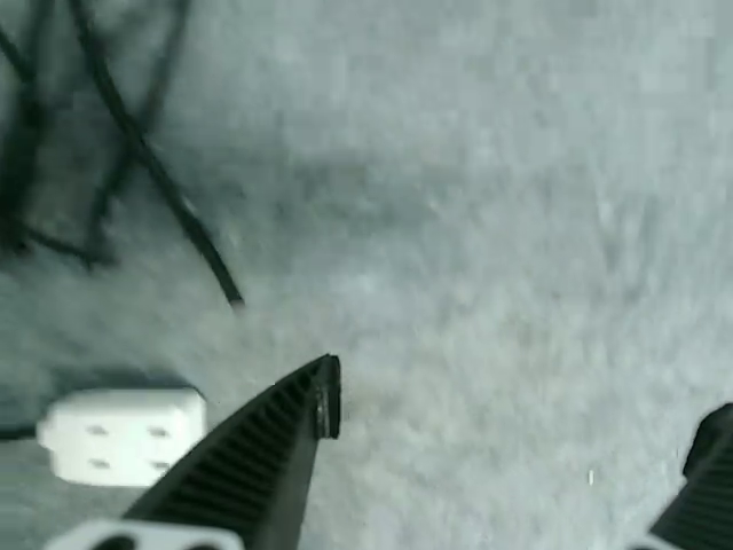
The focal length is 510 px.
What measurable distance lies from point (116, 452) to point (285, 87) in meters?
0.140

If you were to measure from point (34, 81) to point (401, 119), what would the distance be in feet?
0.424

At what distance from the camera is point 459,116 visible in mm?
183

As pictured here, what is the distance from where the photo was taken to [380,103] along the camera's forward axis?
182 mm

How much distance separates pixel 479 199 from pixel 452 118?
30mm

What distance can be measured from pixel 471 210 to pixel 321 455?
108 mm

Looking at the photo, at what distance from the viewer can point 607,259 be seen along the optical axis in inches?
7.41

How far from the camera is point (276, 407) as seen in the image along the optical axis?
4.19 inches

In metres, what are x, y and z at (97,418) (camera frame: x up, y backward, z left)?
(-0.050, -0.180, 0.098)

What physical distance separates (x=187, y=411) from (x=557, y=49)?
0.182m

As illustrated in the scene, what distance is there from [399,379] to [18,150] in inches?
6.28

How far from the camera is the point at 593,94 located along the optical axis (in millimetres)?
183

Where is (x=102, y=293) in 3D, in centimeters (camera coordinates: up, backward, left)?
(-0.7, -18.9, 10.2)

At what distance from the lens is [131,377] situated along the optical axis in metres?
0.193

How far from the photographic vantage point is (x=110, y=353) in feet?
0.630

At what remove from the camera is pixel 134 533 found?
0.071 metres

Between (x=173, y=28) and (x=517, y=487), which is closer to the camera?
(x=173, y=28)

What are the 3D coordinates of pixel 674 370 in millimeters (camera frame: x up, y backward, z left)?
(-35, -193, -109)

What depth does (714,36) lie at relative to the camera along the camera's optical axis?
18.1 centimetres
